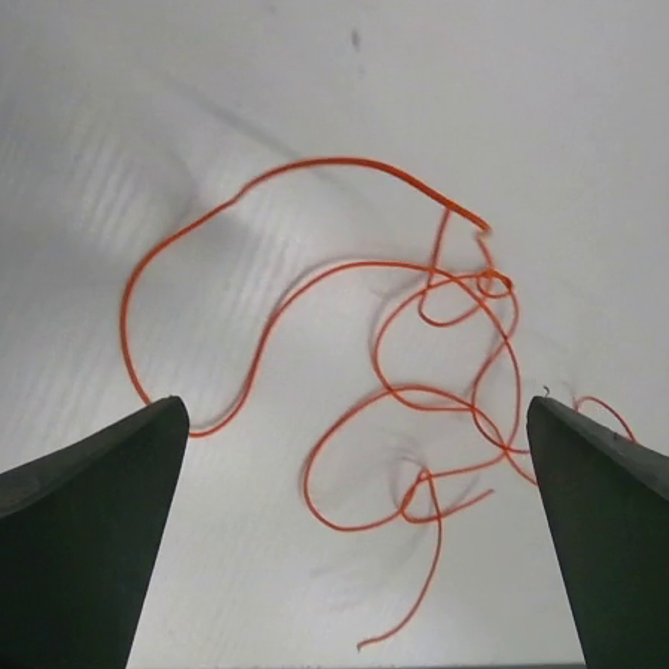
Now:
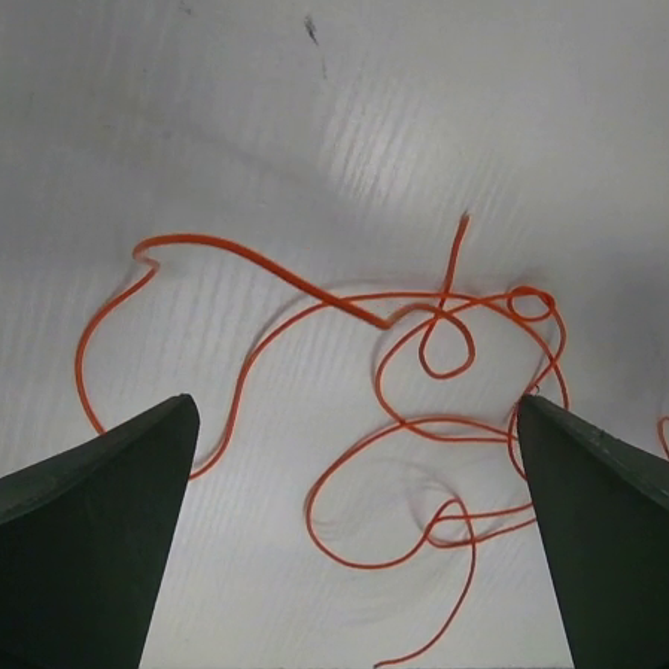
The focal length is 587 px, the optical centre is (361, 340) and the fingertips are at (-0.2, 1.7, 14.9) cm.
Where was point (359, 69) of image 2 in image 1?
[390, 74]
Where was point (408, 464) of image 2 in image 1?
[390, 432]
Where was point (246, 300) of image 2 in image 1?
[279, 257]
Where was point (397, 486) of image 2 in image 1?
[379, 455]
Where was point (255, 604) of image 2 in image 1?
[244, 585]
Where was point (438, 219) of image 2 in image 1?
[431, 203]
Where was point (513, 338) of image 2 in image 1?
[477, 317]
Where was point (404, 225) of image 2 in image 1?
[406, 205]
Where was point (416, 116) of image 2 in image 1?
[429, 120]
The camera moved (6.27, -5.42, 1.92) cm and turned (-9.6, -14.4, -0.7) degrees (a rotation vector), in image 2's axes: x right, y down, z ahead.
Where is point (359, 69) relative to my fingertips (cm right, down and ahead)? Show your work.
Same point in image 1: (390, 74)
Lens distortion: small
With the camera's turn undone = (390, 74) rotated by (9.6, 14.4, 0.7) degrees = (559, -72)
Disparity in x = 559 - 359 = 200 px
Pixels from centre = 559 - 361 = 198 px
Depth = (focal length * move right - pixels from centre * move ahead) / disparity = (587 * 6.27 - 198 * 1.92) / 200 = (3680.49 - 380.16) / 200 = 3300.33 / 200 = 16.5 cm
Right of the camera = (x - centre x) * depth / focal length = (359 - 361) * 16.5 / 587 = -0.1 cm
Down from the camera = (y - centre y) * depth / focal length = (69 - 340) * 16.5 / 587 = -7.6 cm
From the fingertips = (right, down, depth) - fingertips = (-0.1, -7.6, 16.5) - (-0.2, 1.7, 14.9) = (0.1, -9.3, 1.6) cm
Between the fingers? no
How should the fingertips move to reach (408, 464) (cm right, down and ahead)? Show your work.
Same point in image 1: (390, 432)
Lens distortion: small
With the camera's turn undone = (390, 432) rotated by (9.6, 14.4, 0.7) degrees = (541, 336)
Disparity in x = 541 - 408 = 133 px
Pixels from centre = 541 - 361 = 180 px
Depth = (focal length * move right - pixels from centre * move ahead) / disparity = (587 * 6.27 - 180 * 1.92) / 133 = (3680.49 - 345.6) / 133 = 3334.89 / 133 = 25.1 cm
Right of the camera = (x - centre x) * depth / focal length = (408 - 361) * 25.1 / 587 = 2.0 cm
Down from the camera = (y - centre y) * depth / focal length = (464 - 340) * 25.1 / 587 = 5.3 cm
From the fingertips = (right, down, depth) - fingertips = (2.0, 5.3, 25.1) - (-0.2, 1.7, 14.9) = (2.2, 3.6, 10.2) cm
Between the fingers? no
